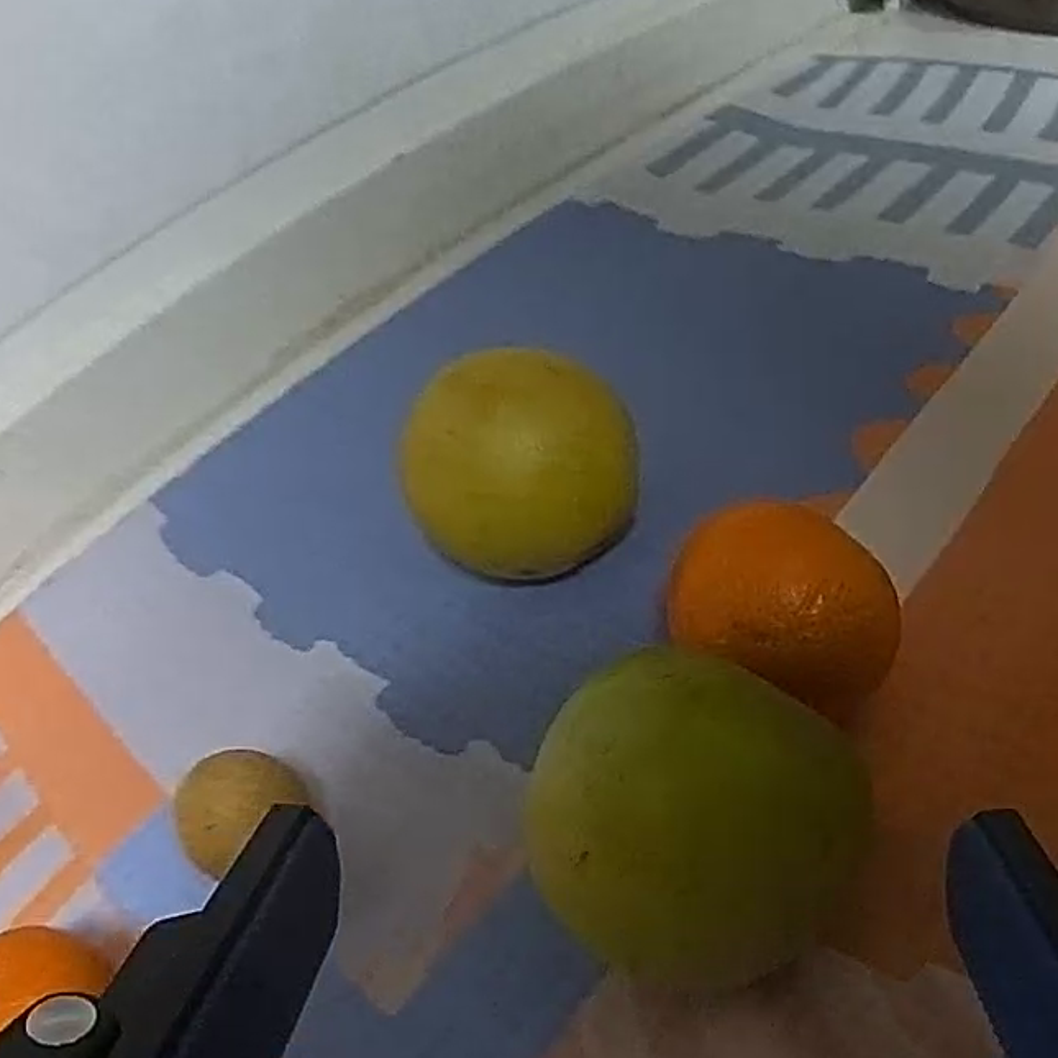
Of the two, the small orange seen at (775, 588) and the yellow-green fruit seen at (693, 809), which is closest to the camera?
the yellow-green fruit
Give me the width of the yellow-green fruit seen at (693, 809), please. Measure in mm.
45 millimeters
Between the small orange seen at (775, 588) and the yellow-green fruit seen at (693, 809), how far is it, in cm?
4.6 centimeters
